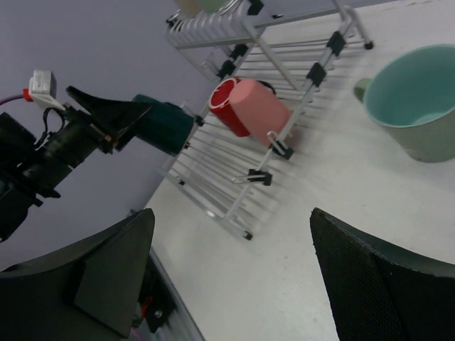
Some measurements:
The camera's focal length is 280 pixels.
<question>Would a finger opening of 4.7 centimeters be wide enough for the pink cup seen at (263, 114)?</question>
<answer>no</answer>
<question>Looking through the camera, how would the dish rack seen at (223, 170) have to move, left/right, up/down and forward/back, to end up at the pink cup seen at (263, 114)? Measure in centimetres. Positive means right and up and forward.</question>
<answer>+6.9, +8.7, -18.7</answer>
<question>quick one: in the image, would the red cup seen at (220, 106) go down or up to get to the dish rack seen at (223, 170)?</question>
<answer>down</answer>
